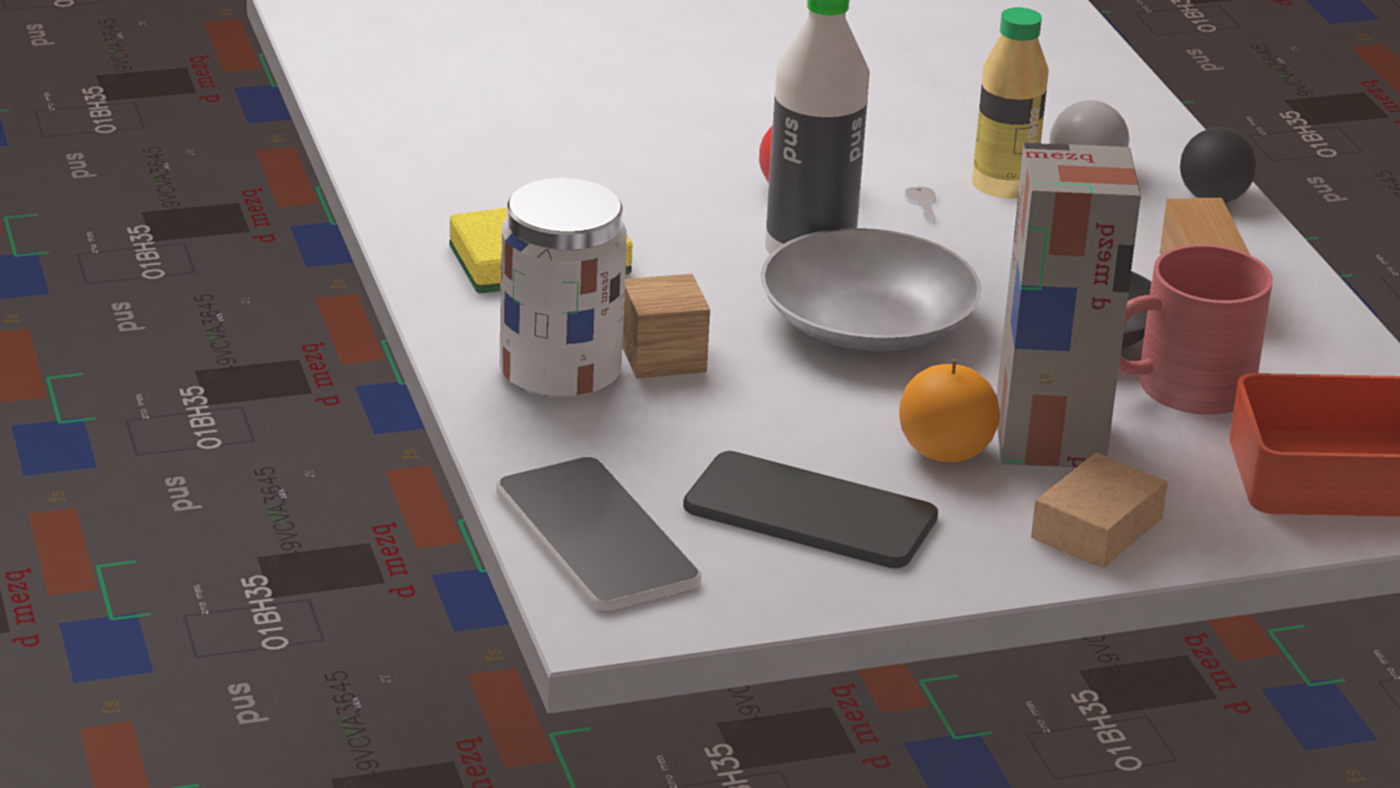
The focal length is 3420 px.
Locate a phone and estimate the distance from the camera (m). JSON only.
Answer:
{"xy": [811, 509], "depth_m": 2.160}

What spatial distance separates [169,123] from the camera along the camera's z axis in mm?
4318

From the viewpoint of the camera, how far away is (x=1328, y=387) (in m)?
2.262

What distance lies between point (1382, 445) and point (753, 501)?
0.432 metres

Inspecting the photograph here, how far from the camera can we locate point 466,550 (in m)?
3.535

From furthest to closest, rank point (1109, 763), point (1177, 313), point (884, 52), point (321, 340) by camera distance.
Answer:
point (321, 340), point (1109, 763), point (884, 52), point (1177, 313)

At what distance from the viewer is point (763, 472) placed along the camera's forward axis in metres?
2.194

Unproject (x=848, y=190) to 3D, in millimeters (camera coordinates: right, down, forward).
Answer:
(105, -144, 2419)

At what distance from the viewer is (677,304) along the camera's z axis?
2.290 m

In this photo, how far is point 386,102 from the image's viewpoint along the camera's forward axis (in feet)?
8.640

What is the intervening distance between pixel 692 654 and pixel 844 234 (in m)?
0.483

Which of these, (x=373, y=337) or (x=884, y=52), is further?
(x=373, y=337)

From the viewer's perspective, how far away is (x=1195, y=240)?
241.2 cm

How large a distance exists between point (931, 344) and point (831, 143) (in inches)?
6.28

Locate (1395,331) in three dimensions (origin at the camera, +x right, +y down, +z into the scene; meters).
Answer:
(0.816, -0.073, 4.014)

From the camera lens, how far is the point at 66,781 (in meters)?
3.180

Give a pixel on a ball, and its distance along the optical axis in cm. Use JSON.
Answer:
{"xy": [1218, 164], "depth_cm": 251.8}

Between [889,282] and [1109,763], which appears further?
[1109,763]

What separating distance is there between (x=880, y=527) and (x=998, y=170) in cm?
47.6
